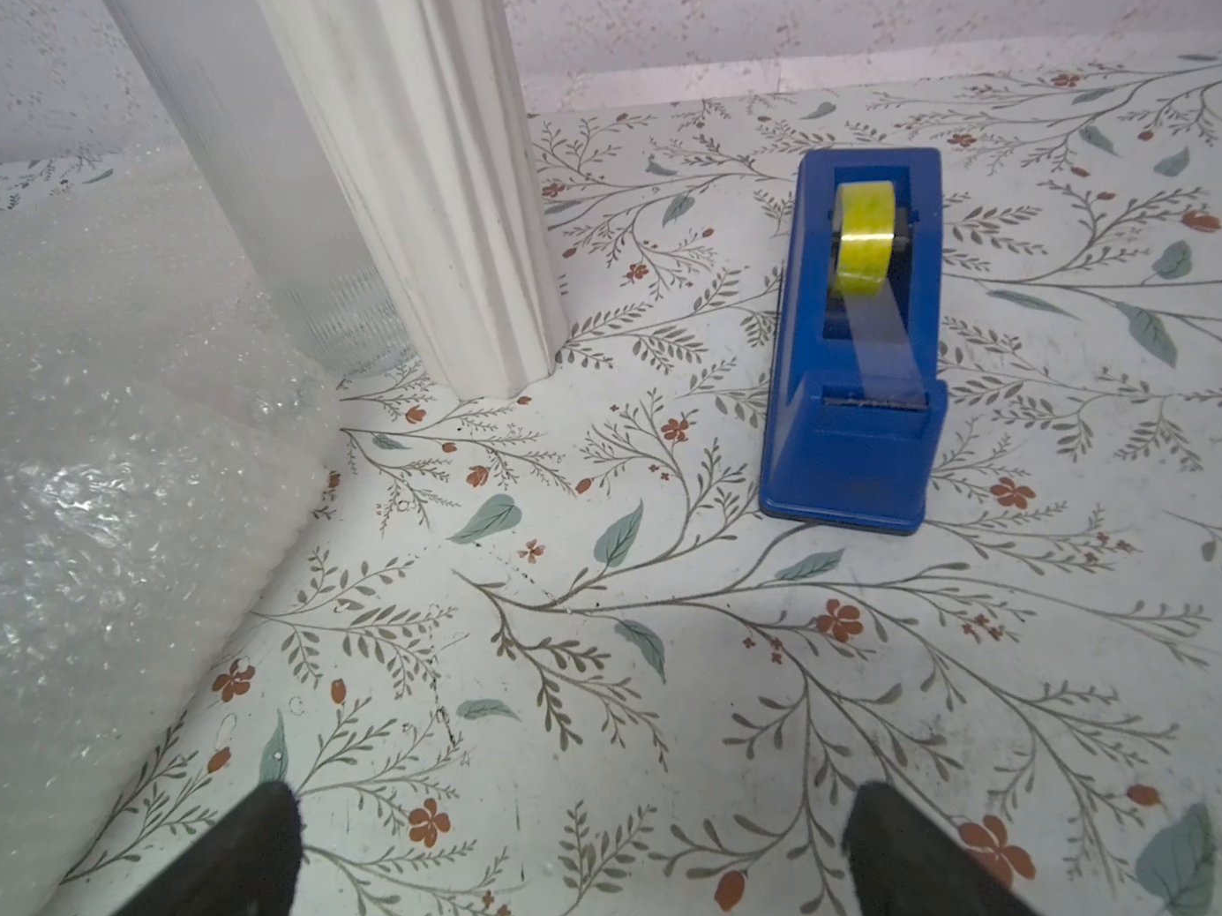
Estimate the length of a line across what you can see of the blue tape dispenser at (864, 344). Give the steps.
Real size: about 15.7 cm
Opposite edges: (841, 524), (890, 149)
Size in the image = sqrt((890 - 841)^2 + (524 - 149)^2) = 378 px
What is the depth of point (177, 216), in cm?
46.4
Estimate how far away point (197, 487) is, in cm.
22.1
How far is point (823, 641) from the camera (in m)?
0.220
